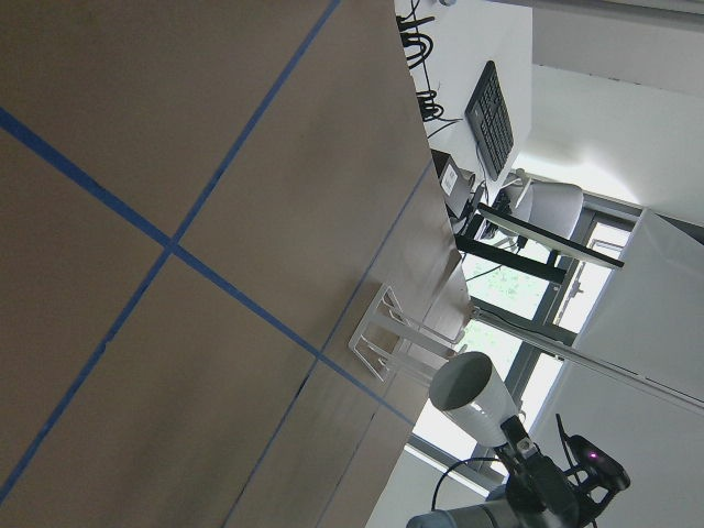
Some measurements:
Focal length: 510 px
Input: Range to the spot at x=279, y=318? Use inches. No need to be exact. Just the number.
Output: 27
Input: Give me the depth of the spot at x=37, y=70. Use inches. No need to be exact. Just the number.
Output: 13
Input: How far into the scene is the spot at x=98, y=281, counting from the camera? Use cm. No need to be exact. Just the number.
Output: 42
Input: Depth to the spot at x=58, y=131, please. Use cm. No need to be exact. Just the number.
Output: 35
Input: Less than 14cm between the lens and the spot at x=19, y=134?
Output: No
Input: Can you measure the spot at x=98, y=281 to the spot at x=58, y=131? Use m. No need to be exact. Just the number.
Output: 0.13
